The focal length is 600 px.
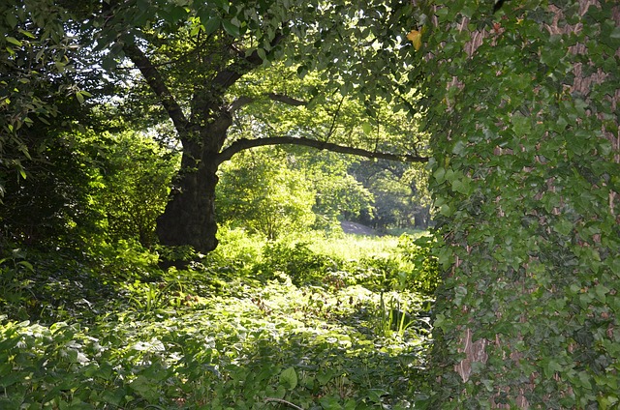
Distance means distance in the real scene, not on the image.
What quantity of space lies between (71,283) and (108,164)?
8.64ft

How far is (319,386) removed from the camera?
411cm

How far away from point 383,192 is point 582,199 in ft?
154

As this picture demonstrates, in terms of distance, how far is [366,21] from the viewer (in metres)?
5.04

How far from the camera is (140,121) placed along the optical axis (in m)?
8.91

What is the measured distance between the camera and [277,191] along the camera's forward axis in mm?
17578

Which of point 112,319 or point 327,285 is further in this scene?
point 327,285

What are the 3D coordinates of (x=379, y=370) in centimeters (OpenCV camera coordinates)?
(47, 114, 412)

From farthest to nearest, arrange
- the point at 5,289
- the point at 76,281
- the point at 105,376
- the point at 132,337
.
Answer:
1. the point at 76,281
2. the point at 5,289
3. the point at 132,337
4. the point at 105,376

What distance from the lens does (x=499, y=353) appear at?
2.86m

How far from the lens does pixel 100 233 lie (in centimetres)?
978

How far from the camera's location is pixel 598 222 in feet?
8.84

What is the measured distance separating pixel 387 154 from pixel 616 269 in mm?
9060

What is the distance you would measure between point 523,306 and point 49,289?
589 cm

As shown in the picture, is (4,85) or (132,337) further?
(132,337)

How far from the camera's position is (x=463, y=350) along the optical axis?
3.00 m

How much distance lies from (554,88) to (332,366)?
2.42m

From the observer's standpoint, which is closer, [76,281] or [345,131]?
[76,281]

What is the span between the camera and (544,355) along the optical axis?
9.02 ft

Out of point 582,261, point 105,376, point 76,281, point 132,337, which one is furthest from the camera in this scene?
point 76,281

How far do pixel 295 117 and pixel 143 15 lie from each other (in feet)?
32.4

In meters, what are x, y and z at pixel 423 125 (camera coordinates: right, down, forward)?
(0.65, -0.46, 3.43)

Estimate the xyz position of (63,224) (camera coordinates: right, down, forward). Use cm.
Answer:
(-378, 30, 922)
